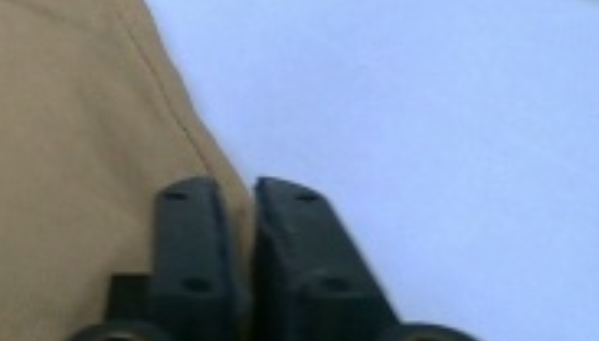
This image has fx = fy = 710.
So how far away from us is the spot at (306, 322) in this picture, in cm? Answer in JSON.
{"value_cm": 7.7}

closest to cam between the spot at (18, 231) and the spot at (387, 50)? Answer in JSON.
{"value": "spot at (18, 231)"}

Let me know whether the spot at (482, 106) is farther from the camera than 29 cm. Answer in JSON.
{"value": false}

Please give distance of the spot at (96, 339) from the spot at (306, 322). In cm, please. Answer in JSON.
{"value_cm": 2.3}

nearer the camera? the spot at (96, 339) or the spot at (541, 165)
Answer in JSON.
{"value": "spot at (96, 339)"}

